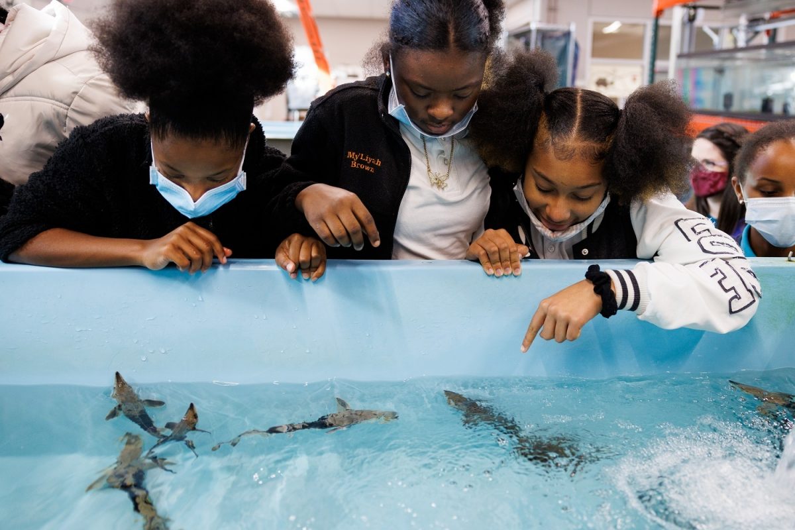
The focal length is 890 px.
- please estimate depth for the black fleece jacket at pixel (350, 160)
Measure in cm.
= 144.3
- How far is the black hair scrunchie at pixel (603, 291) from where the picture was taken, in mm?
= 1233
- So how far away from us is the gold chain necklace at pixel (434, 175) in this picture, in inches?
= 57.5
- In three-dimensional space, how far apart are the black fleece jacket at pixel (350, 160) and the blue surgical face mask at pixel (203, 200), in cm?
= 27.2
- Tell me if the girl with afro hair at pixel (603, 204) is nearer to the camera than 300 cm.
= Yep
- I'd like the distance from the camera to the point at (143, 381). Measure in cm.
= 137.2
